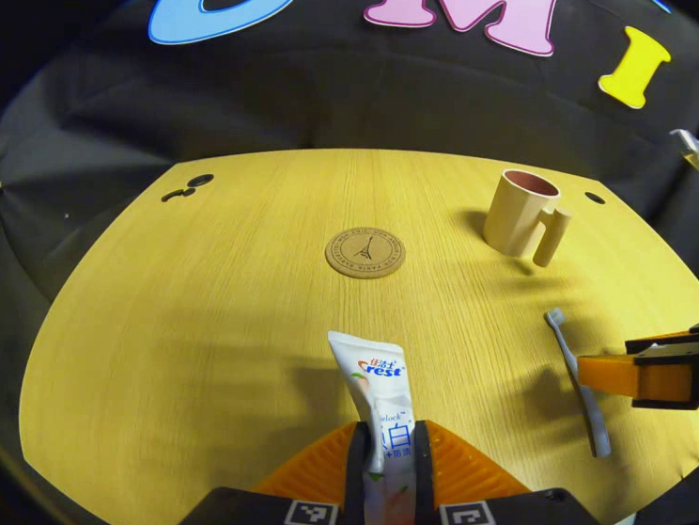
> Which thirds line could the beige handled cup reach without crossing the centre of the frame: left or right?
right
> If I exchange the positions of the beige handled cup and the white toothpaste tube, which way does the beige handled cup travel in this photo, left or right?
left
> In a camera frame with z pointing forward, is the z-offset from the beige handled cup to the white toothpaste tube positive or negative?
negative
